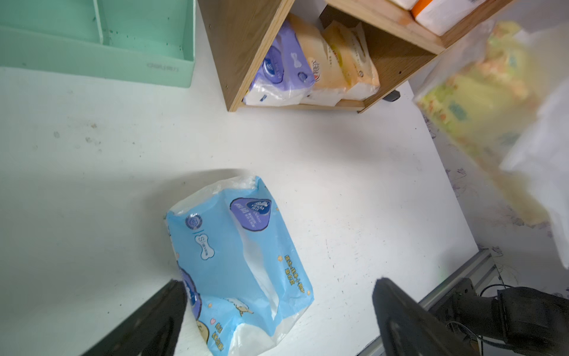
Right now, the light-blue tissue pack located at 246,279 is nine centimetres from the gripper tips.
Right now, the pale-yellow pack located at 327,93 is thirty centimetres from the gripper tips.
